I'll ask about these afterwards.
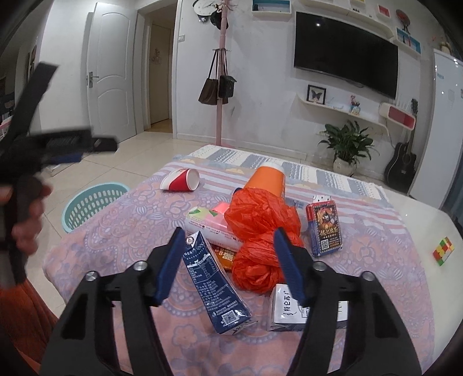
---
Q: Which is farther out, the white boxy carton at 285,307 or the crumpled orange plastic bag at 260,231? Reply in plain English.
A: My answer is the crumpled orange plastic bag.
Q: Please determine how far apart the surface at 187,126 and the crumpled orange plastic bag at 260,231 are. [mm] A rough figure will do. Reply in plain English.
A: Estimated: 2016 mm.
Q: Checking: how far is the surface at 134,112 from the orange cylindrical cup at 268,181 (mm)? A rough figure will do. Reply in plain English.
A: Around 2615 mm.
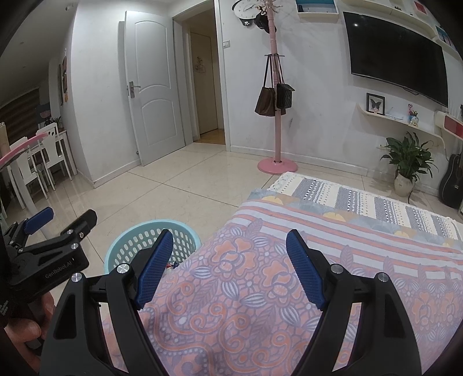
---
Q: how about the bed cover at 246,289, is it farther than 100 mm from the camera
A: Yes.
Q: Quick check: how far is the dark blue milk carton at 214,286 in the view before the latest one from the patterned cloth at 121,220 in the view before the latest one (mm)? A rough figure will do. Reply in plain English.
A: Estimated: 252 mm.
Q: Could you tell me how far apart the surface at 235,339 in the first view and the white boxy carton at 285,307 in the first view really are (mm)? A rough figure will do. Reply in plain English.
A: Looks like 72 mm.
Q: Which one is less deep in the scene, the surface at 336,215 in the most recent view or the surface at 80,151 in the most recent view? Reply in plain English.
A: Looks like the surface at 336,215 in the most recent view.
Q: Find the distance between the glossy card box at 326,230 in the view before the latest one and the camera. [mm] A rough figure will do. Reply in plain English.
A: Roughly 270 mm.
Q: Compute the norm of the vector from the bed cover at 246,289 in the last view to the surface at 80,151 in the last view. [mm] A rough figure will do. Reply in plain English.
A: Roughly 2136 mm in a straight line.
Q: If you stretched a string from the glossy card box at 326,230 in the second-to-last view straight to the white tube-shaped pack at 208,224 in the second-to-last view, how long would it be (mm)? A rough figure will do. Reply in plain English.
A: That's roughly 197 mm.
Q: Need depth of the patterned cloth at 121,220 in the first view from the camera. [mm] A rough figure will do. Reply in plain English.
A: 311 mm or so.
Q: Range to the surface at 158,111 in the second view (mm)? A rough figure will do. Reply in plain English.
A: That's 1937 mm.
